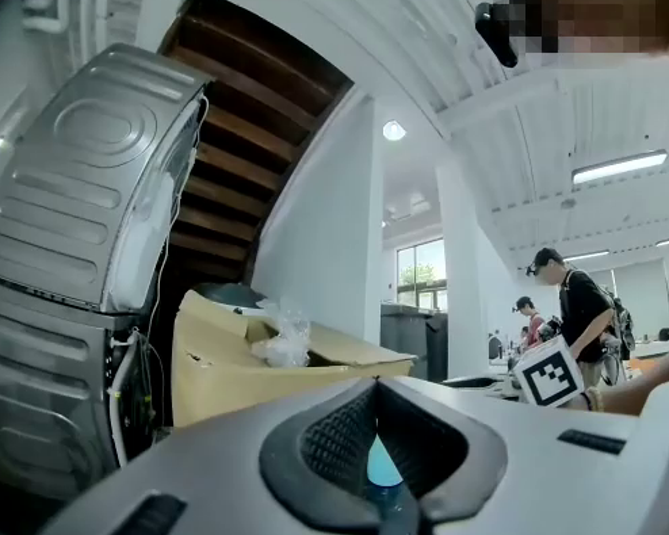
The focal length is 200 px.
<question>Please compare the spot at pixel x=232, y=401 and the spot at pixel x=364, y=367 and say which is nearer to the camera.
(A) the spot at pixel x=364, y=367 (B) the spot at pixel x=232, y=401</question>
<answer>(B) the spot at pixel x=232, y=401</answer>
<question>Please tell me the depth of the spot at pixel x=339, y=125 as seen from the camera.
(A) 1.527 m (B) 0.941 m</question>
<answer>(A) 1.527 m</answer>
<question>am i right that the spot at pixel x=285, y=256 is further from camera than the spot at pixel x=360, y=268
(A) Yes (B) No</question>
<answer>(A) Yes</answer>
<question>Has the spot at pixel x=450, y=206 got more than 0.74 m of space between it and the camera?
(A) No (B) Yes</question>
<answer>(B) Yes</answer>
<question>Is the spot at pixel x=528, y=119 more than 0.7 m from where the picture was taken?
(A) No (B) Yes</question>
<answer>(B) Yes</answer>
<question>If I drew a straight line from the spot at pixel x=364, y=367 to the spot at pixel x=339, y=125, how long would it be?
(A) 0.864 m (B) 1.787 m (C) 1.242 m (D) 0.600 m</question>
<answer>(B) 1.787 m</answer>
